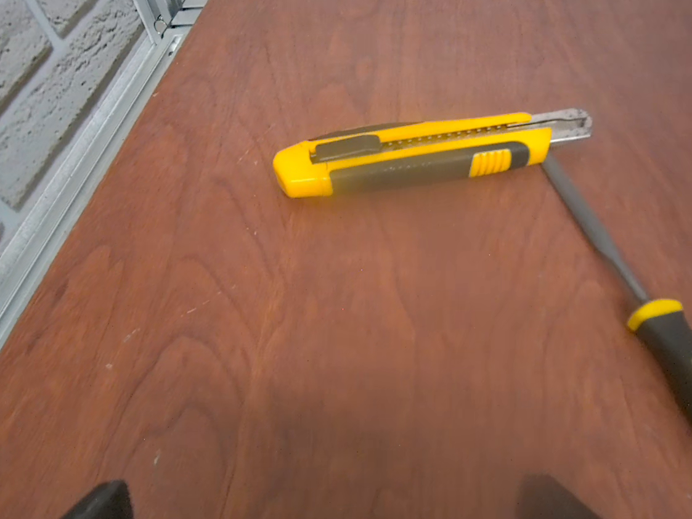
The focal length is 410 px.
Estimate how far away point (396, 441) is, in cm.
15.0
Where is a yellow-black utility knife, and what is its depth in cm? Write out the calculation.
Location: (376, 157)
Edge pixels: (275, 170), (590, 130)
Size in pixels = sqrt((590 - 275)^2 + (170 - 130)^2) = 318 px
True size ≈ 15.8 cm
Distance = focal length * true size / size in pixels = 410 * 15.8 / 318 = 20.4 cm
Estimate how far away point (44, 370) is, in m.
0.195
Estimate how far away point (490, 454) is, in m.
0.143
